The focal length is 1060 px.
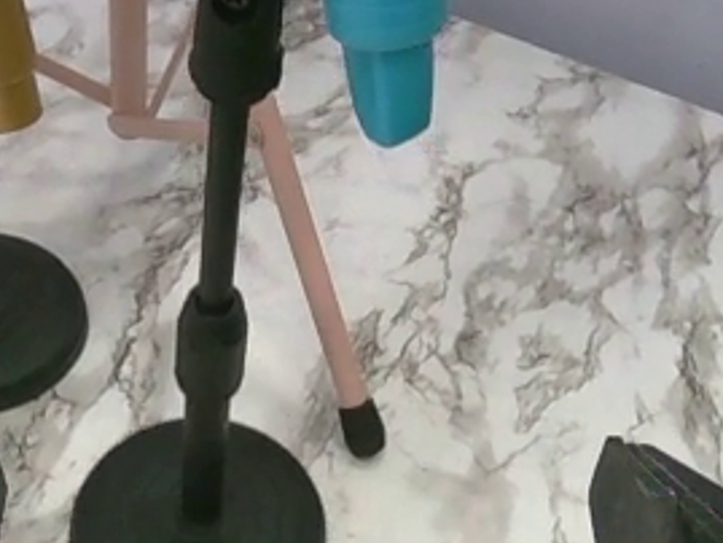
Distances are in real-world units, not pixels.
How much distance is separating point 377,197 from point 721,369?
217 millimetres

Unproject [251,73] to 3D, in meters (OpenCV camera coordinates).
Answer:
(-0.029, -0.051, 0.278)

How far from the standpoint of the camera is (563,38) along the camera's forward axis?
79.0cm

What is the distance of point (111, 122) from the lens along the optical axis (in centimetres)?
56.7

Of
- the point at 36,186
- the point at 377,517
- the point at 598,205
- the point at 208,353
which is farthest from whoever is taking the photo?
the point at 598,205

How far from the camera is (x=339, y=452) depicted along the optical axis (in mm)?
498

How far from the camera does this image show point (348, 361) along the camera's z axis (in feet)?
1.582

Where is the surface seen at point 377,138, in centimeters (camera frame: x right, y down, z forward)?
(0.4, -3.7, 29.8)

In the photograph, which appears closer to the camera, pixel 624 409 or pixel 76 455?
pixel 76 455

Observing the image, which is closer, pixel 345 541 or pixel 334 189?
pixel 345 541

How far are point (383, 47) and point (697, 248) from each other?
1.380ft

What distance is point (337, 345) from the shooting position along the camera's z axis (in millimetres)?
480

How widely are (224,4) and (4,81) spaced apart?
138mm

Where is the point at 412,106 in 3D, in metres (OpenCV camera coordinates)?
(0.014, -0.044, 0.289)

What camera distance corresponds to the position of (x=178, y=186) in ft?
2.003

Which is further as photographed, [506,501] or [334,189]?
[334,189]

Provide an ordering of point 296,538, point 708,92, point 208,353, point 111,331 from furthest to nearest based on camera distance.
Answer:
point 708,92 > point 111,331 > point 296,538 > point 208,353

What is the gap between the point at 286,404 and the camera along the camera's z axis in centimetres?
51.4

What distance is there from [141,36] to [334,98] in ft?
0.585

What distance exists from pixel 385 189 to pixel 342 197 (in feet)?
0.093

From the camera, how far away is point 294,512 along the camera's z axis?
0.453 m

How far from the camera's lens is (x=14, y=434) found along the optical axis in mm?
478

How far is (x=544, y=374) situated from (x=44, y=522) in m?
0.261
